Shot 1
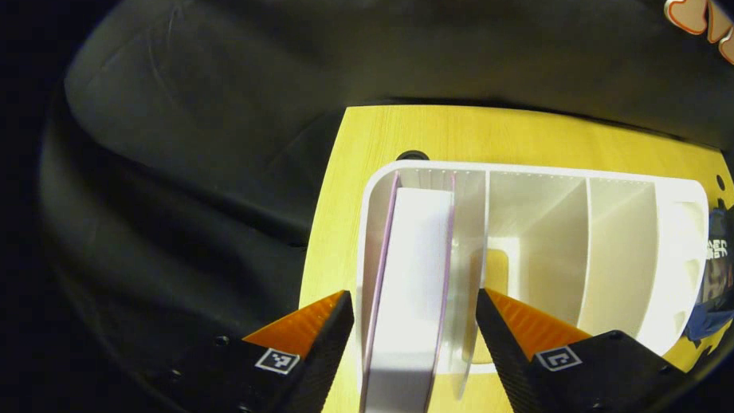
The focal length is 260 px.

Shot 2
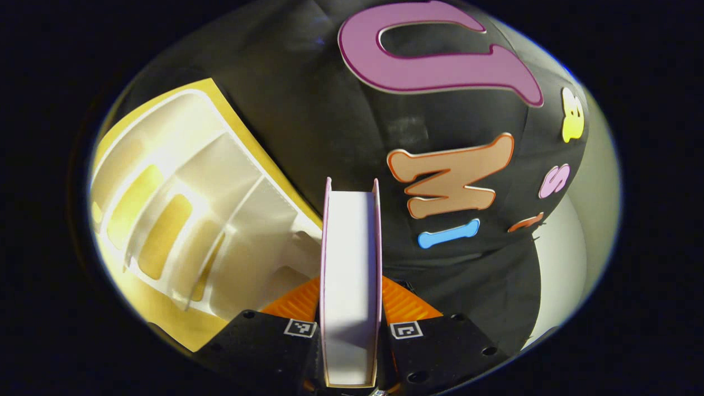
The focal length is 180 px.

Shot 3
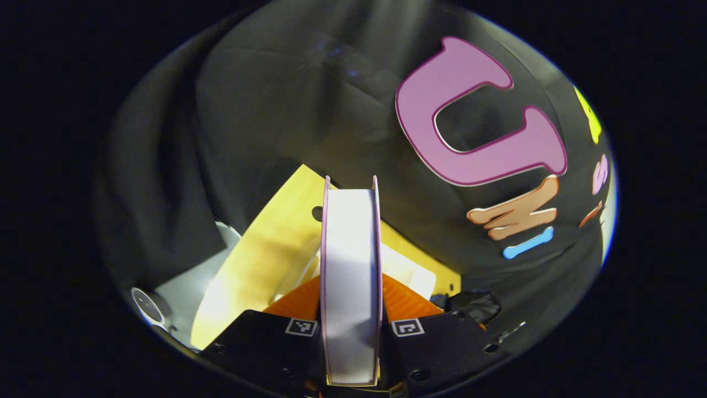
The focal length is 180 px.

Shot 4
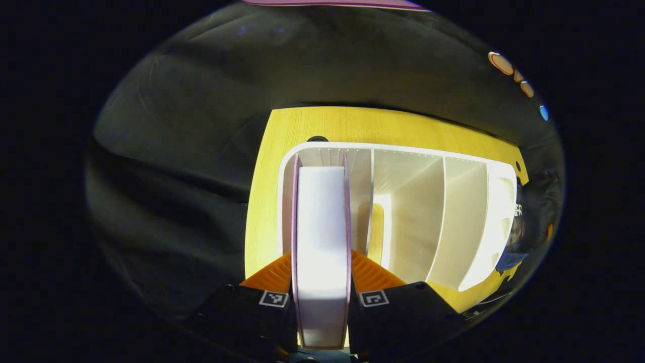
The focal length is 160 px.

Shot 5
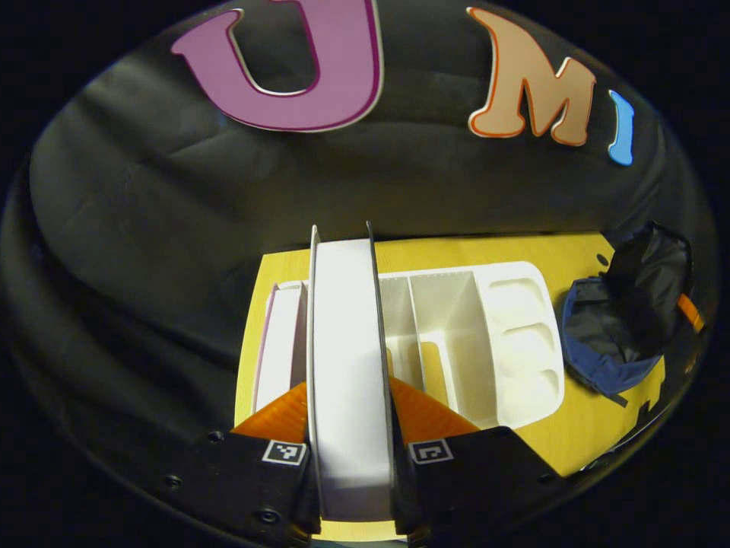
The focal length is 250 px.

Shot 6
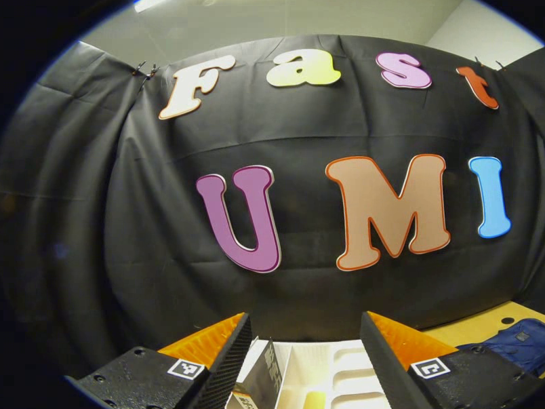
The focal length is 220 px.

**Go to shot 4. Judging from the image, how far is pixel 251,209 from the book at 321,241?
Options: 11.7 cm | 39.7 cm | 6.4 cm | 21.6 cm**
21.6 cm

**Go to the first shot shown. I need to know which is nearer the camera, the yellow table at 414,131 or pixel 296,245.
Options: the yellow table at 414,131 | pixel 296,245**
the yellow table at 414,131

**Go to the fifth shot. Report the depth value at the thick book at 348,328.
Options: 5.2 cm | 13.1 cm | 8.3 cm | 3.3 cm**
13.1 cm

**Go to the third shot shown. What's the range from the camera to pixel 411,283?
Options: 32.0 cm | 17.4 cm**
32.0 cm

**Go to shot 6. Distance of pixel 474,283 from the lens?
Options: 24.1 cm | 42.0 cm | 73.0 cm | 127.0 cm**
42.0 cm

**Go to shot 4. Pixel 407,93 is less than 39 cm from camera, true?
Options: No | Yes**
Yes

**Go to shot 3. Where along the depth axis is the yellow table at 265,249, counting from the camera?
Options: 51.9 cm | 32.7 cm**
32.7 cm

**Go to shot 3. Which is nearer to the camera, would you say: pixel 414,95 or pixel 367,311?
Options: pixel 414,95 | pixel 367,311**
pixel 367,311

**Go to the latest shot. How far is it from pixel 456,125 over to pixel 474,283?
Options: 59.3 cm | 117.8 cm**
59.3 cm

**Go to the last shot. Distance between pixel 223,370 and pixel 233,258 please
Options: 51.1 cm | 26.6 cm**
51.1 cm

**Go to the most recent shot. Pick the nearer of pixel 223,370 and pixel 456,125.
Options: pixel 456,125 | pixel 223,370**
pixel 223,370

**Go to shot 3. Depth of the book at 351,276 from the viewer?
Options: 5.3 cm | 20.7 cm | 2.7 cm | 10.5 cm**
10.5 cm

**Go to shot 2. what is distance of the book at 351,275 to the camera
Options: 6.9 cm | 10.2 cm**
10.2 cm

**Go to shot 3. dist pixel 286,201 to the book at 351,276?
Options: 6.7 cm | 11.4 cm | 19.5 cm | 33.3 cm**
33.3 cm

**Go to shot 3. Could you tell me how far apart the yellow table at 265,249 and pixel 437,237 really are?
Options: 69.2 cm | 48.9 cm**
48.9 cm

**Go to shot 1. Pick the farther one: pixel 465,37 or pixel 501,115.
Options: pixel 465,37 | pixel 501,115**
pixel 501,115

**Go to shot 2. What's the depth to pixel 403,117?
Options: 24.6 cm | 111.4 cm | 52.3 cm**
24.6 cm

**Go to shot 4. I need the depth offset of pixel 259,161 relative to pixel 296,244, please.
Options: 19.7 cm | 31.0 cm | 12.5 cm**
19.7 cm

